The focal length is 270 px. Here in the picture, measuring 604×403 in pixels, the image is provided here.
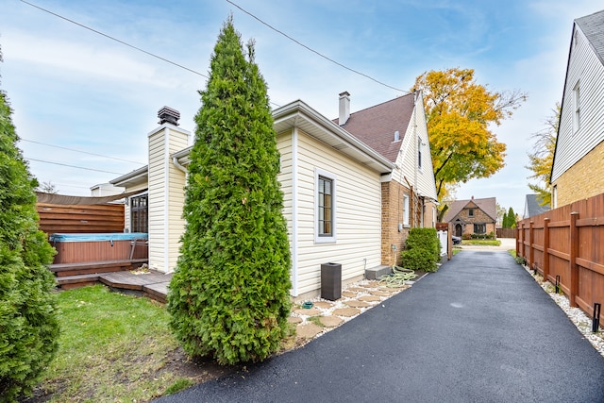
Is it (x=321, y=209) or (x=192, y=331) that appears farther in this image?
(x=321, y=209)

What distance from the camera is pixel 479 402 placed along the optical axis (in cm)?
237

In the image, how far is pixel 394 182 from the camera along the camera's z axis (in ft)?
29.2

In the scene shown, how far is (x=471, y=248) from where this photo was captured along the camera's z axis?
68.4 feet

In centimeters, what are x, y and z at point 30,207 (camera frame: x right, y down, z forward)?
(-219, 5, 220)

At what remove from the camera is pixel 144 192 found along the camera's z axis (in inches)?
347

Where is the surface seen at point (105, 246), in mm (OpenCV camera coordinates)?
(-5467, 1259, 7562)

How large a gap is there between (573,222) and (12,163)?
7.37 m

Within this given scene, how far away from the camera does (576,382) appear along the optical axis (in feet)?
8.71

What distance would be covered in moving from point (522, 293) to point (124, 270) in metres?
10.1

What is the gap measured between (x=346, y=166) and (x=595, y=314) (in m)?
4.93

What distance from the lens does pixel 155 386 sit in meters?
2.53

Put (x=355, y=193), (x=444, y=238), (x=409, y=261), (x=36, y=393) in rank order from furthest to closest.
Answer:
(x=444, y=238)
(x=409, y=261)
(x=355, y=193)
(x=36, y=393)

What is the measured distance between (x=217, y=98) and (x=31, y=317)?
8.15 ft

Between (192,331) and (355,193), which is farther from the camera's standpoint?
(355,193)

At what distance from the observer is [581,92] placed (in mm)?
8742

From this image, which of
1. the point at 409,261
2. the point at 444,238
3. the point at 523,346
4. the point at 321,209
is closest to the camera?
the point at 523,346

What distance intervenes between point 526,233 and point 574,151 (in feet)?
11.3

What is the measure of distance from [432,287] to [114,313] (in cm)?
688

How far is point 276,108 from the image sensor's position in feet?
15.3

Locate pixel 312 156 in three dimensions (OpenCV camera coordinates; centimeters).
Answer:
(22, -93, 559)

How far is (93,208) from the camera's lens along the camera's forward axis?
9.22m

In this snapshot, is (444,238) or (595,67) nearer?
(595,67)
